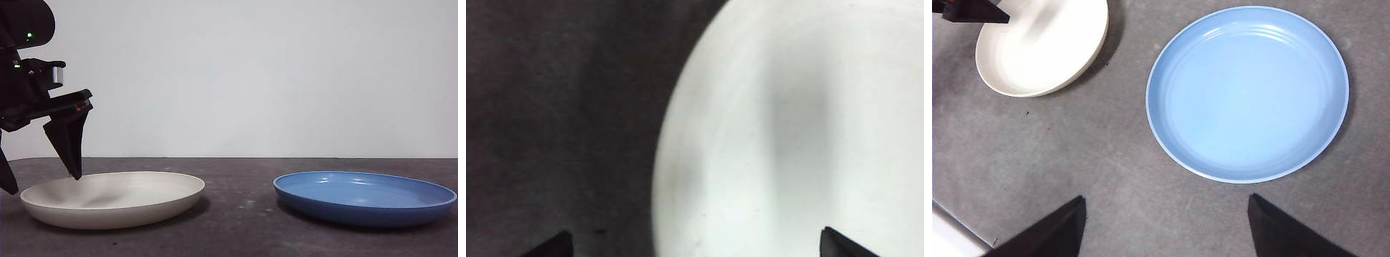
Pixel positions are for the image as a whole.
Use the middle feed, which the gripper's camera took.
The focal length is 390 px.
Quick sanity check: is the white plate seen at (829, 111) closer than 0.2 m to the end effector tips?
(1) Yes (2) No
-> 1
